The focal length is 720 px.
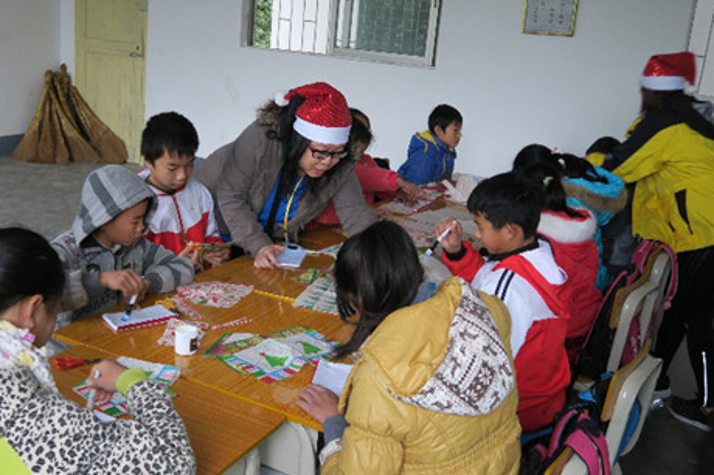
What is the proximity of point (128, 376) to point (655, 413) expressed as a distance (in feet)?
9.09

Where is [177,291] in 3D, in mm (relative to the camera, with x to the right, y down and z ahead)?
(-589, 176, 2332)

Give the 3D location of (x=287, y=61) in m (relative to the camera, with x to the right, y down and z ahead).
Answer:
(-0.63, -1.60, 6.43)

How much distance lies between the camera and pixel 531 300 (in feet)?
6.47

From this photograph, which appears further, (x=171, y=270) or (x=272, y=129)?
(x=272, y=129)

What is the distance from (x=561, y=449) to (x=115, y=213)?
1.38 metres

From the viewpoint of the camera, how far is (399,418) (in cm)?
136

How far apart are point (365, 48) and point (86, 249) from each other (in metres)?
4.44

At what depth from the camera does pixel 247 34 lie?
6.66 metres

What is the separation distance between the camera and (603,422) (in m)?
1.67

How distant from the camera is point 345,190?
9.87 ft

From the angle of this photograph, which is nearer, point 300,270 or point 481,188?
point 481,188

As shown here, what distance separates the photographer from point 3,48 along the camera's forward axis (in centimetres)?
707

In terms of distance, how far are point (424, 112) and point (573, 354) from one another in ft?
11.8

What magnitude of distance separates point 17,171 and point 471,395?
6438 mm

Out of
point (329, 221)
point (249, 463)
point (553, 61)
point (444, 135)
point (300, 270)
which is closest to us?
point (249, 463)

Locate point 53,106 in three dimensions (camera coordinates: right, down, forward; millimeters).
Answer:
(-3219, -1391, 7425)

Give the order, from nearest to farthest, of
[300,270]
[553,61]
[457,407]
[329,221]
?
1. [457,407]
2. [300,270]
3. [329,221]
4. [553,61]

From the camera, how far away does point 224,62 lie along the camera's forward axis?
6.78 metres

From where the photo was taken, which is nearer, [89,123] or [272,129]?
[272,129]

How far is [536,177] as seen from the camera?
8.22ft

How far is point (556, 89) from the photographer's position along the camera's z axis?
548 centimetres

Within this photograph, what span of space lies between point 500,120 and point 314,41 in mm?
1844
